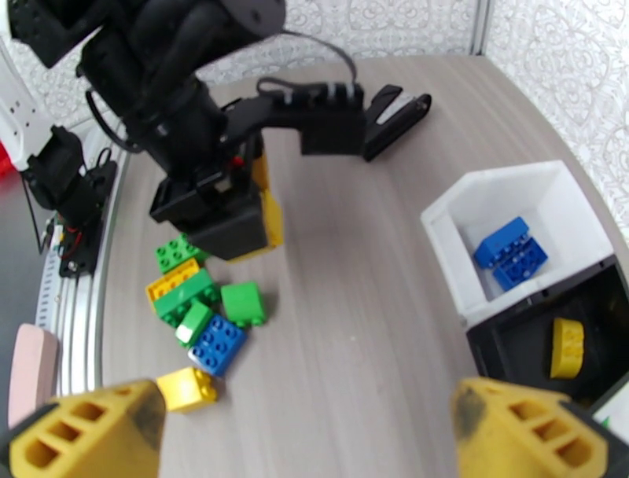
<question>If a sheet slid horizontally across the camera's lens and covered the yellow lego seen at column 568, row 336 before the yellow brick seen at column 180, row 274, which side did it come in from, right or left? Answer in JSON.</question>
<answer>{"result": "right"}</answer>
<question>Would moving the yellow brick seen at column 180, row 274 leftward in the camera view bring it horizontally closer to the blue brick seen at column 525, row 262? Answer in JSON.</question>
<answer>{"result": "no"}</answer>
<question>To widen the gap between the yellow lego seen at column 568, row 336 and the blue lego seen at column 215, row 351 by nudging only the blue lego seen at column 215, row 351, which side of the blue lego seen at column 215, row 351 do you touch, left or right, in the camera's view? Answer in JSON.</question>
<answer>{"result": "right"}</answer>
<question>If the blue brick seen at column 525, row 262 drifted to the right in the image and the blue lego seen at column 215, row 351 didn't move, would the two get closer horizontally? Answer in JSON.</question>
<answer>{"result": "no"}</answer>
